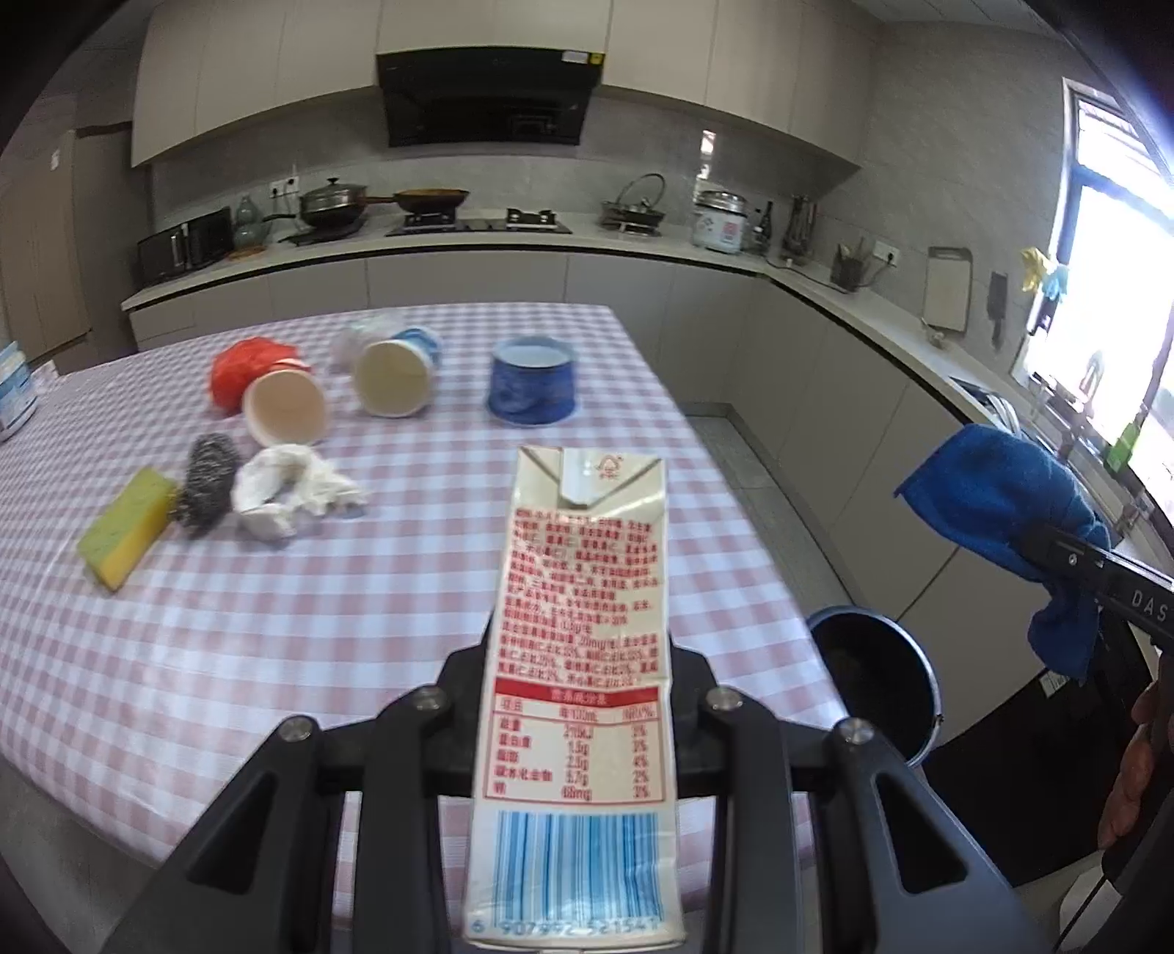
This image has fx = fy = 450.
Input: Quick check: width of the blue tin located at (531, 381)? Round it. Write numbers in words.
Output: Seven centimetres.
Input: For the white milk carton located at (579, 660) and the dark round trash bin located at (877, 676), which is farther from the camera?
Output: The dark round trash bin.
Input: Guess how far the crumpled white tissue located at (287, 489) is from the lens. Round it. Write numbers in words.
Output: Twenty-eight centimetres.
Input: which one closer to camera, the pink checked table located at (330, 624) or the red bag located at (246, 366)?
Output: The pink checked table.
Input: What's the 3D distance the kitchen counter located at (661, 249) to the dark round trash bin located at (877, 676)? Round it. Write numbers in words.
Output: One hundred sixty-four centimetres.
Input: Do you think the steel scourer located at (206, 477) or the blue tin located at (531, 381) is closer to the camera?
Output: The steel scourer.
